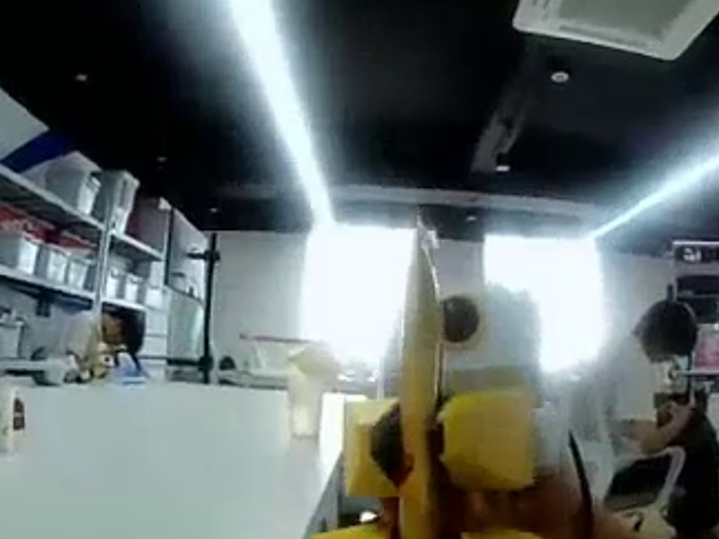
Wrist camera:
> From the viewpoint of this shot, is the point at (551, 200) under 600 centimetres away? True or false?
True.
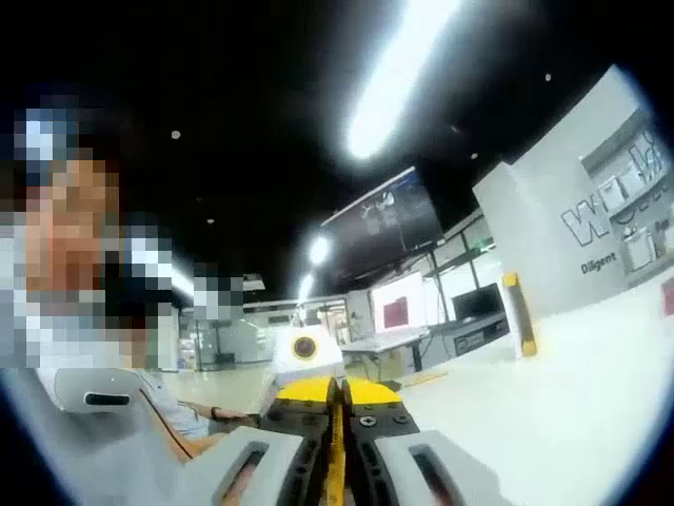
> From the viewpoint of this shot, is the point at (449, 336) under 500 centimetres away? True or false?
True.
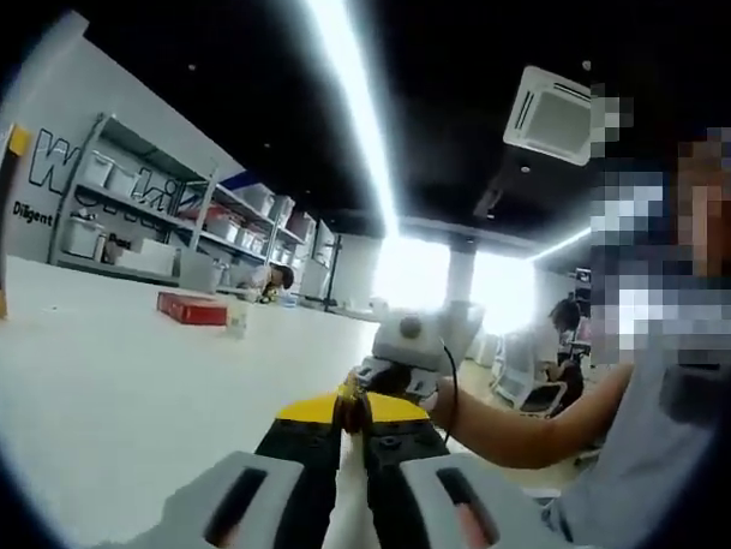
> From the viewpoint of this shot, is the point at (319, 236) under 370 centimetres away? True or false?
True.
